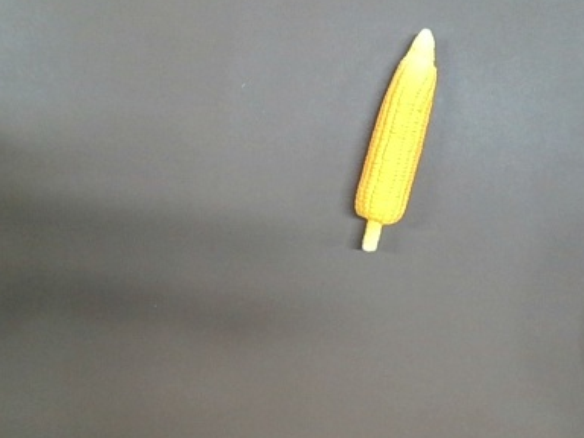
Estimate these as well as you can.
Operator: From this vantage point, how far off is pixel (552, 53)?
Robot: approx. 553 millimeters
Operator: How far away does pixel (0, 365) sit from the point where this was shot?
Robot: approx. 630 millimeters
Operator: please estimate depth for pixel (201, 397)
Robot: approx. 619 millimeters
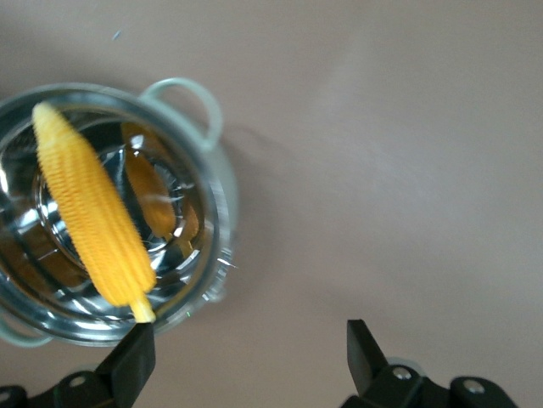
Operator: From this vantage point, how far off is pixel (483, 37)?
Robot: approx. 395 millimeters
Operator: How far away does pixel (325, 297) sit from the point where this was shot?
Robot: approx. 463 millimeters
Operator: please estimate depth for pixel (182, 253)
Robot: approx. 369 millimeters
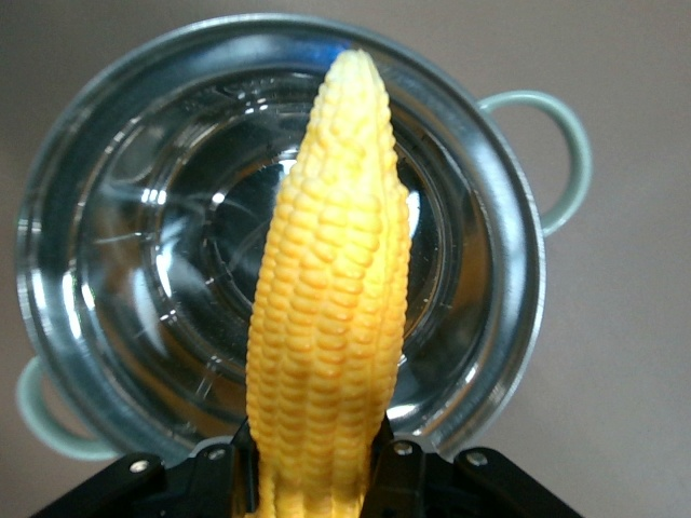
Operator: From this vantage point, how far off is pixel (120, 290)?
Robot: approx. 192 millimeters
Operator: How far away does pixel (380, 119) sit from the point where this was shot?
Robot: approx. 108 millimeters
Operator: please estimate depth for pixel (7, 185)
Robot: approx. 300 millimeters
